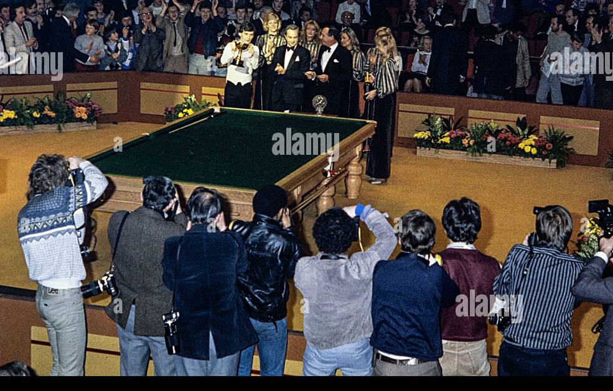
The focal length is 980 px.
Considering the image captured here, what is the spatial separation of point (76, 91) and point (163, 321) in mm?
11173

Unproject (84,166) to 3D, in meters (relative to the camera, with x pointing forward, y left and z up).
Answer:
(6.73, 1.52, 0.20)

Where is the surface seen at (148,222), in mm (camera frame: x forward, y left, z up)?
(5973, 959, -162)

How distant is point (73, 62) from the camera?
16.9m

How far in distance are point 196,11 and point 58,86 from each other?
292 cm

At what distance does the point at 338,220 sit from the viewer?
549cm

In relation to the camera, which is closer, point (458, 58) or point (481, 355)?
point (481, 355)

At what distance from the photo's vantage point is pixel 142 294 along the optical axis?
19.9 ft

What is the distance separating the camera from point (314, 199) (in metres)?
10.3

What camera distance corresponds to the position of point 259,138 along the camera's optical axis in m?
11.1

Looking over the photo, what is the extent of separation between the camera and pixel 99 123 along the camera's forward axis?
16.8 metres

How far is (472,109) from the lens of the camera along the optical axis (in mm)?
15679

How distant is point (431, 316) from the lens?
17.8ft

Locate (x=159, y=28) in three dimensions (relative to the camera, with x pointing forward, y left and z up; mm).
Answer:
(17172, 2584, 2932)

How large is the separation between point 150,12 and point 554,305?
12.8 meters

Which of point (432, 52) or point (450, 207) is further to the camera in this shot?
point (432, 52)

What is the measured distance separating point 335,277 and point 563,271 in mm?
1297

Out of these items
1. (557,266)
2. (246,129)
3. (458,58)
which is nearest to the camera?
(557,266)

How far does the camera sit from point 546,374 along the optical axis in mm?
5626

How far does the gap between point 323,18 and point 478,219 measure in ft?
47.0

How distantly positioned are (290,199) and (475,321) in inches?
142

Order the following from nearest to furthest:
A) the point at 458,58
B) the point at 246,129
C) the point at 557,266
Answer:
the point at 557,266 → the point at 246,129 → the point at 458,58

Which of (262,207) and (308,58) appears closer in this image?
(262,207)
